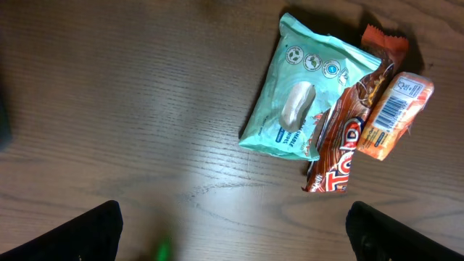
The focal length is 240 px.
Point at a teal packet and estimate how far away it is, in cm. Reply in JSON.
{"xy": [317, 66], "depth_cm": 17.9}
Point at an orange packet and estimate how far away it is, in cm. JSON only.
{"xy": [407, 95], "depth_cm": 19.9}
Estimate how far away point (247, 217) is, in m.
0.307
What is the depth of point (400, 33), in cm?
20.5
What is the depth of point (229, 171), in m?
0.270
